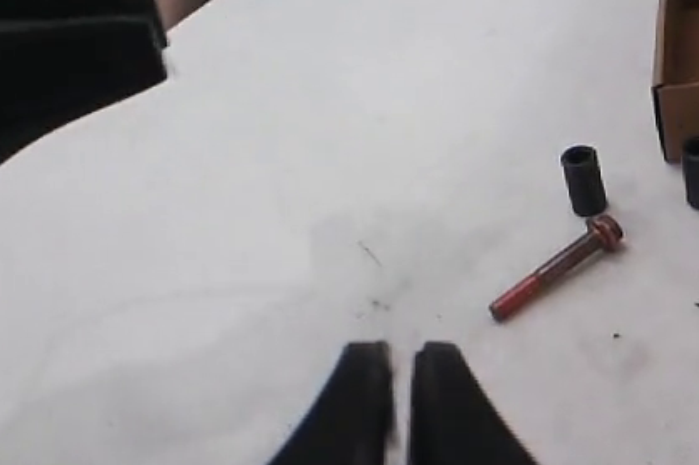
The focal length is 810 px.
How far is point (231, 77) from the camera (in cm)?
66.5
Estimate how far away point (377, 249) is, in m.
0.45
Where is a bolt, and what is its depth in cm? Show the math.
Location: (606, 232)
Opposite edges: (500, 321), (615, 222)
Apparent span = sqrt((615 - 500)^2 + (321 - 222)^2) = 152 px
True span ≈ 7.3 cm
Depth = focal length * true span / apparent span = 810 * 7.3 / 152 = 38.9 cm
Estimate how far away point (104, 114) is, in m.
0.69
